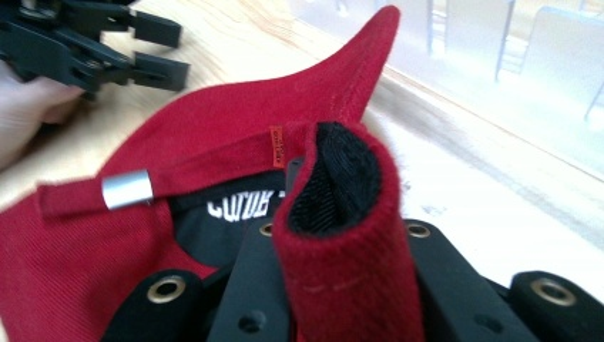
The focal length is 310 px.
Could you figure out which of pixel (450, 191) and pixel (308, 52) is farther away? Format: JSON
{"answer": "pixel (308, 52)"}

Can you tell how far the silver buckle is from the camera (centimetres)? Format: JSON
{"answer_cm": 16.8}

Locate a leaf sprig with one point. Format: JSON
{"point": null}

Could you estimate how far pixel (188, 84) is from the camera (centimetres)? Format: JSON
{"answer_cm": 26.0}

